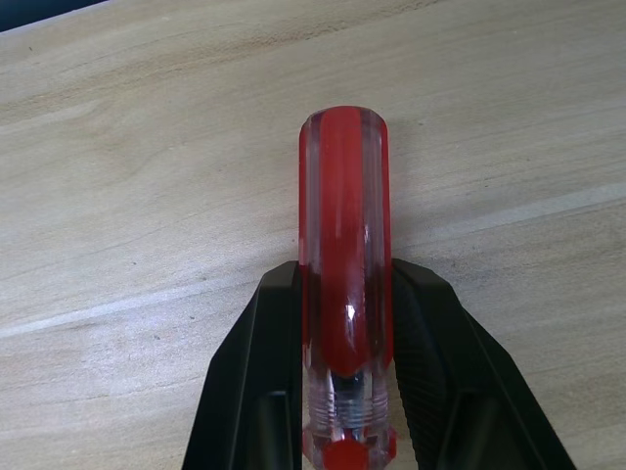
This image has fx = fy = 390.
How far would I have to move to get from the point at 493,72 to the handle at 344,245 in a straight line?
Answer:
0.073 m
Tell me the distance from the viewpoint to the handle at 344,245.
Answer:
0.093 m
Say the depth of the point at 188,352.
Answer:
0.119 m
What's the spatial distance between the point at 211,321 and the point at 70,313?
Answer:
0.050 m
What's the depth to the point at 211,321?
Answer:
0.118 m
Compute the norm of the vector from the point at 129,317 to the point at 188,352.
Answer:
0.023 m
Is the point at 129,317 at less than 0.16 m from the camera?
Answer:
yes
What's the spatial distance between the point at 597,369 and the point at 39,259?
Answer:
0.174 m
